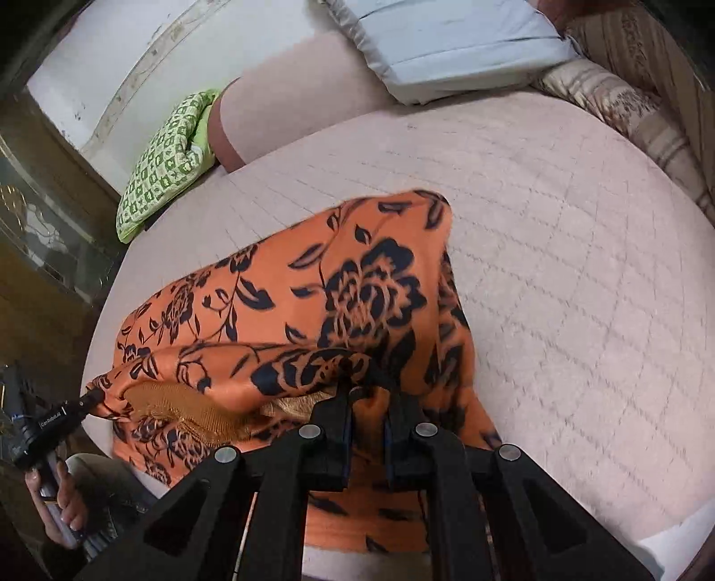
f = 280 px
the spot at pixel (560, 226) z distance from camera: 182 mm
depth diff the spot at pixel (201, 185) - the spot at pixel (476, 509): 572 mm
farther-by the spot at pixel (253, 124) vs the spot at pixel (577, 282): 365 mm
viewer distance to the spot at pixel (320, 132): 503 mm
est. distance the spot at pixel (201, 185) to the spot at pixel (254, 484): 795 mm
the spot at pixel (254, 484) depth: 62 mm
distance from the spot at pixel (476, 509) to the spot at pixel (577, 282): 182 mm
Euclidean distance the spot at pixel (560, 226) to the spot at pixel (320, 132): 514 mm
